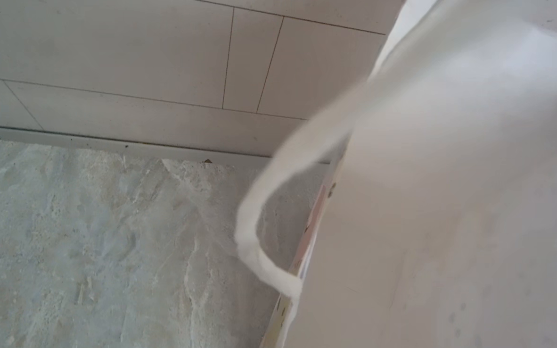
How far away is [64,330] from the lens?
0.975 ft

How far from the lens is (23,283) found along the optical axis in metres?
0.303

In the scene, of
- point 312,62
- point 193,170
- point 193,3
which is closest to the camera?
point 193,3

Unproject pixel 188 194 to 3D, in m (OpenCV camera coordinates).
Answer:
(-0.109, 0.025, 0.374)

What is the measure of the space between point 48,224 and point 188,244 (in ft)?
0.487

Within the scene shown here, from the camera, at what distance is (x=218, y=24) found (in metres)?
0.267

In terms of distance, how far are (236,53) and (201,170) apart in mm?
148

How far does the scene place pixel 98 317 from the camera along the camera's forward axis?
0.308 metres

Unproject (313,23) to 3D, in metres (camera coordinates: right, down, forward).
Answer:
(0.028, -0.116, 0.268)

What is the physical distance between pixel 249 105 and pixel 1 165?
0.922 feet

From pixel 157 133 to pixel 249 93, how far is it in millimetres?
129

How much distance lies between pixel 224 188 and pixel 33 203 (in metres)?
0.207

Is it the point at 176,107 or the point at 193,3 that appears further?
the point at 176,107

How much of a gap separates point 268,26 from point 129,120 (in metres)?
0.197

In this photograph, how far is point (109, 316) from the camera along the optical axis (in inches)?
12.22

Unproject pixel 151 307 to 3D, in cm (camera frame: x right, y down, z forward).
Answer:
(-13.5, 13.2, 32.2)

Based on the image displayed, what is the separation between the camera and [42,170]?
0.345 metres

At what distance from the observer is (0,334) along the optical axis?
28.4 centimetres

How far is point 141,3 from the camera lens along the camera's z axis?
247 mm

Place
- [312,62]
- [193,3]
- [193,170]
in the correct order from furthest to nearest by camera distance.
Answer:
[193,170]
[312,62]
[193,3]

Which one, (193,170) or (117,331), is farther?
(193,170)

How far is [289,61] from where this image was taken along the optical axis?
30.4 centimetres

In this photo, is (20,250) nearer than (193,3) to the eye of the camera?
No
